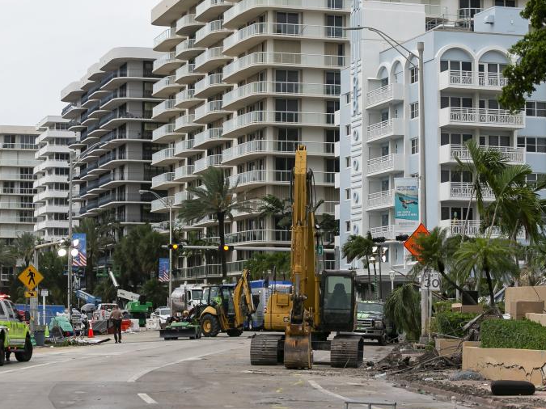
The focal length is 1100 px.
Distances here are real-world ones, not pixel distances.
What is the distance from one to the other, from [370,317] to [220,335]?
18.5 m

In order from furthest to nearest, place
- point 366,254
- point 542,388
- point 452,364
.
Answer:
point 366,254 → point 452,364 → point 542,388

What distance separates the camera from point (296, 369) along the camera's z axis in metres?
28.6

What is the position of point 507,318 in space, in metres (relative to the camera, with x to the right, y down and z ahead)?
(5.51, 2.67, 25.76)

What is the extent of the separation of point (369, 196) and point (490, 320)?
176 feet

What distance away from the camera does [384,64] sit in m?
77.9

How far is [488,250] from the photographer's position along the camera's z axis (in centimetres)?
3015

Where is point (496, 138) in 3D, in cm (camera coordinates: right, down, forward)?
(1516, -447, 7453)

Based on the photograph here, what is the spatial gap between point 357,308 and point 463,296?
1469 centimetres

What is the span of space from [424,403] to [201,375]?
8.40m

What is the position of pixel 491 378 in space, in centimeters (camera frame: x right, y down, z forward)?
(477, 381, 2392)

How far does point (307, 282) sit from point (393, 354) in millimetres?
4072

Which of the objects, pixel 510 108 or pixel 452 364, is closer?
pixel 510 108

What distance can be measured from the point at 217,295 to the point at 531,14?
38.3m

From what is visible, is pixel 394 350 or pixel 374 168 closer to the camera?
pixel 394 350

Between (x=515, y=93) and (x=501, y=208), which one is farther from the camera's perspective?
(x=501, y=208)

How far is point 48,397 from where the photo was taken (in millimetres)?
19097

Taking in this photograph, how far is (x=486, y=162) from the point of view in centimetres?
3522

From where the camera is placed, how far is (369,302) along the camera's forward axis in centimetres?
4991

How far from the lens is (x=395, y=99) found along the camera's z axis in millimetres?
75223

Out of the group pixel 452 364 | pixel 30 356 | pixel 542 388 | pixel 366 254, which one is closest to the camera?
pixel 542 388

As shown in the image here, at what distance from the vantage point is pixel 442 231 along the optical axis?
46359 mm

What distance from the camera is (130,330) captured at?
3027 inches
